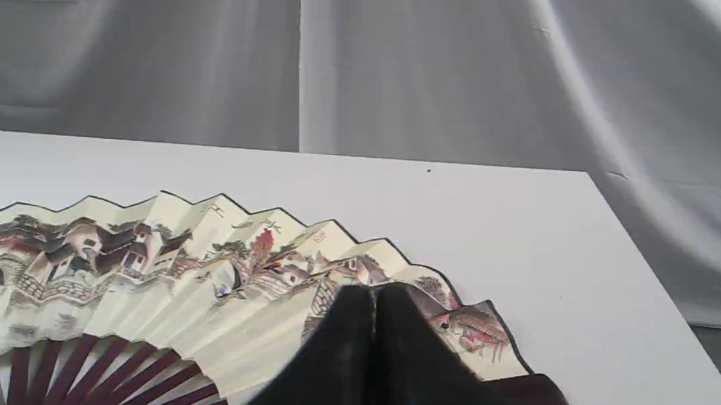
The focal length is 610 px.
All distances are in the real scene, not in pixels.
point-to-point distance point <241, 82>–point <663, 259>:
1.1 metres
nearer of point <663, 259> and point <368, 19>:
point <368, 19>
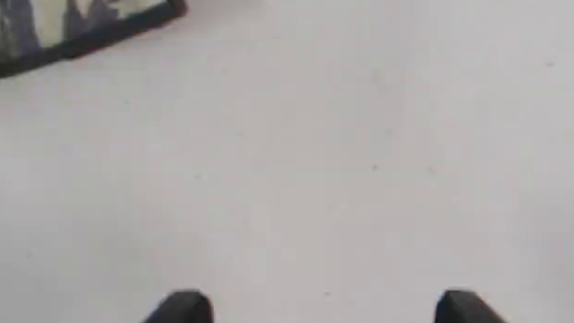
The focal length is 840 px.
point-to-point distance point <72, 289>–point <545, 251>:
0.1 metres
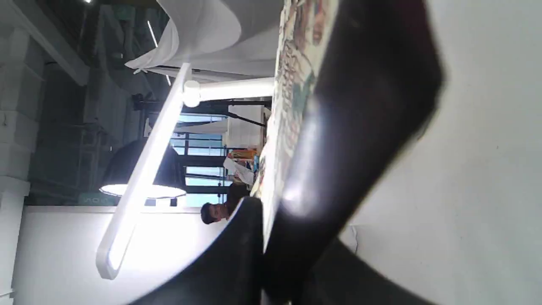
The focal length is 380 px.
point-to-point distance point <151, 214>–point <247, 170>:
1.3 metres
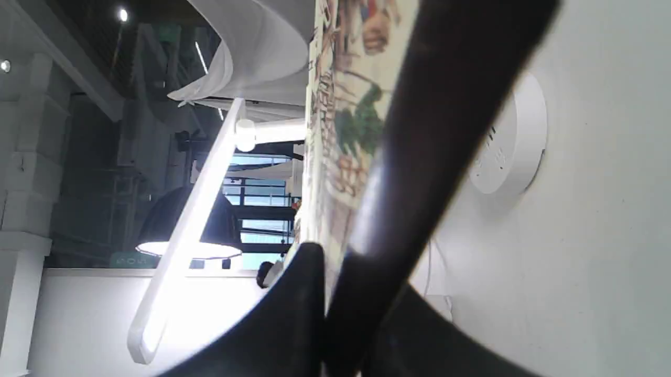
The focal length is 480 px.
point-to-point distance point <101, 59>–point <612, 306>:
4.0 metres
